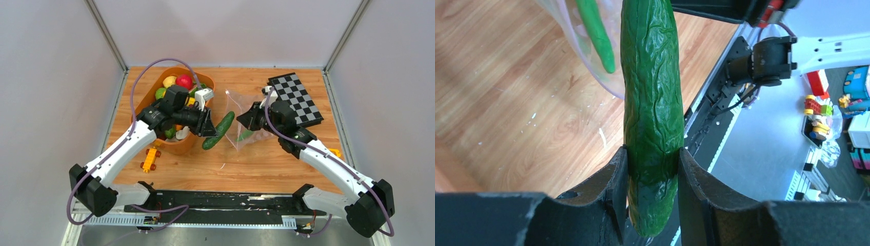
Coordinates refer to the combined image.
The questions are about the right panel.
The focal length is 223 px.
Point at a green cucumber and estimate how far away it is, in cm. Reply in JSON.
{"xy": [650, 92], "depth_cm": 11.8}
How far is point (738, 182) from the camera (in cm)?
55.5
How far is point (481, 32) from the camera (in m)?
0.279
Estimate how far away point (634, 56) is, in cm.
11.3
